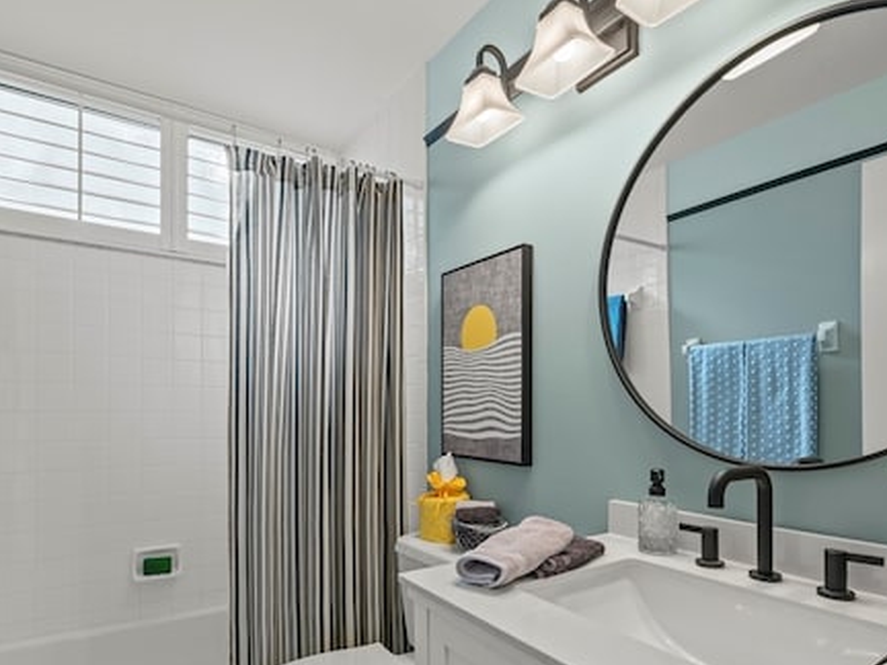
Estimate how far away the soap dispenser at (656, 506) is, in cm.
114.9
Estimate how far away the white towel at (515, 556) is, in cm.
102.2
